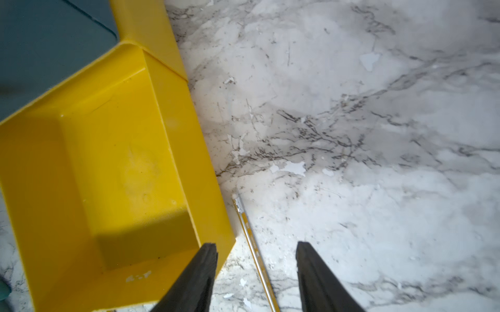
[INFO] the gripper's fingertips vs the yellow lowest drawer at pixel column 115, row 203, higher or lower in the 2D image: lower
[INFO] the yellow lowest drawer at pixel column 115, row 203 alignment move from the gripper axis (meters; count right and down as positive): (-0.16, 0.05)
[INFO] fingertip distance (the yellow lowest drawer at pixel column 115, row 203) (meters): 0.20
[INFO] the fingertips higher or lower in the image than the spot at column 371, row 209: lower
